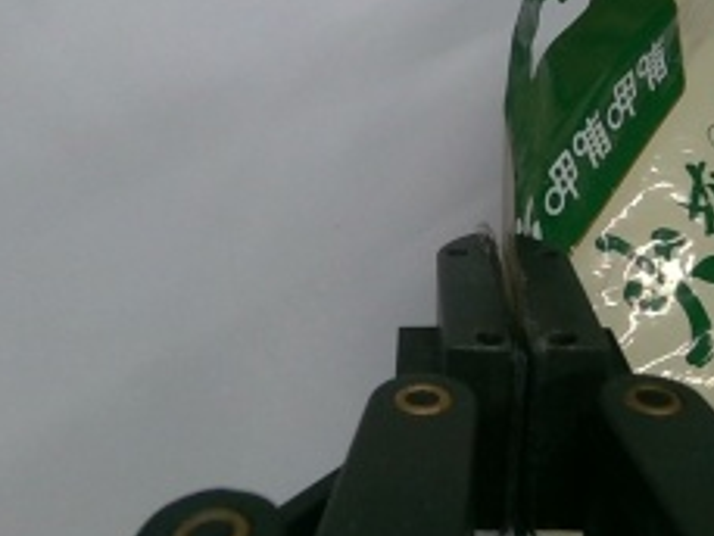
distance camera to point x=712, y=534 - 5.1 cm.
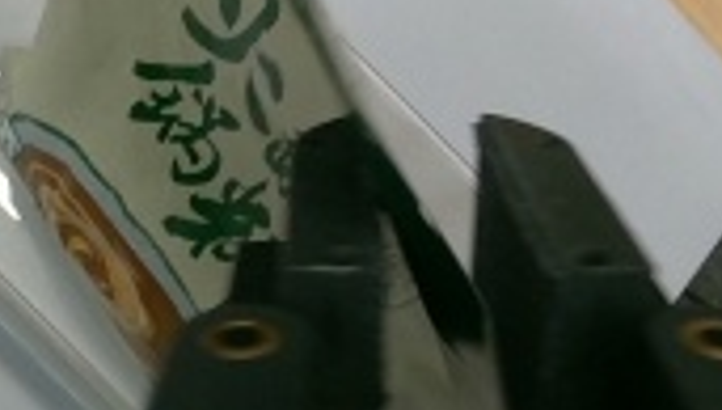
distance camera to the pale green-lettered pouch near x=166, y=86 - 14.9 cm.
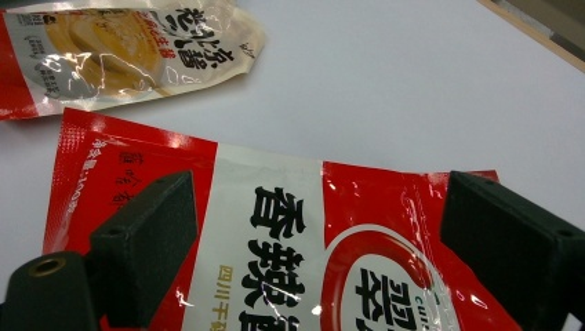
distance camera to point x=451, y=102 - 22.7 cm.
